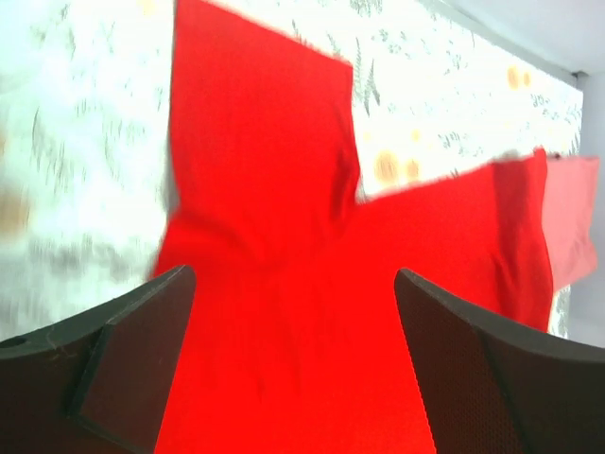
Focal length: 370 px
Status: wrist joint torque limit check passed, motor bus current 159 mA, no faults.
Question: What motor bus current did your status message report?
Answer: 159 mA

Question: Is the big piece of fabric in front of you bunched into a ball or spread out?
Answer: It is spread out, with a few creases.

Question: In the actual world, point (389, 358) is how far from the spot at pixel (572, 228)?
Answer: ~42.0 cm.

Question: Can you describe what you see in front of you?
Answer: A large piece of bright red fabric, possibly a garment, lies on a pale surface with a blurry pattern that includes yellow-orange spots. Two dark gripper fingers reach in from the bottom of the view. At the right there is some pinkish-red fabric near the edge of the pale surface.

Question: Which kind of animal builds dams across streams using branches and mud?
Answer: The beaver

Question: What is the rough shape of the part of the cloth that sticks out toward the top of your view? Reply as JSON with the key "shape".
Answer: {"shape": "rectangular"}

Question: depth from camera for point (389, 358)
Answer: ~39.2 cm.

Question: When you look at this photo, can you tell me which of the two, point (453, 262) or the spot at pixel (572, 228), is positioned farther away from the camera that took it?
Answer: The spot at pixel (572, 228).

